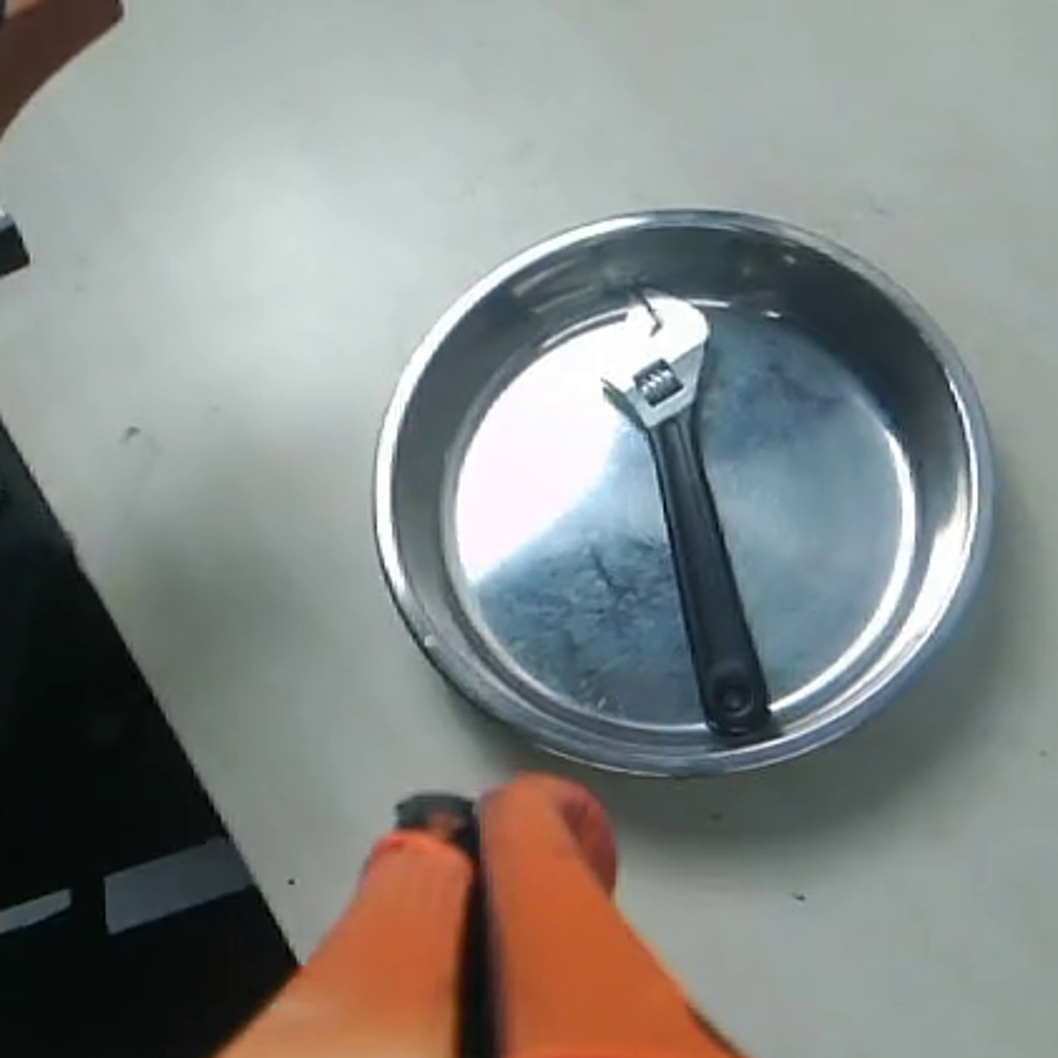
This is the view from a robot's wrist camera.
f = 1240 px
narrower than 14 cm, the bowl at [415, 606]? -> Nope
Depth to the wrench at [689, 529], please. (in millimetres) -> Approx. 489 mm
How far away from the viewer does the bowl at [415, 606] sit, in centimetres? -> Approx. 48.3 cm
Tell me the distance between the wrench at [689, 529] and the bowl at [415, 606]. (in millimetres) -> Approx. 112 mm
